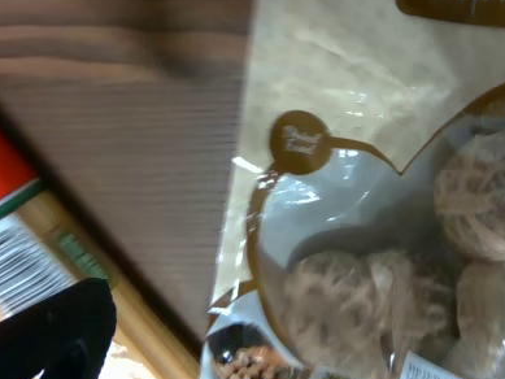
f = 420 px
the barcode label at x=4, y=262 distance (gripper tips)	125mm
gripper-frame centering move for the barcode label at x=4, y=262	left: 111mm, down: 30mm
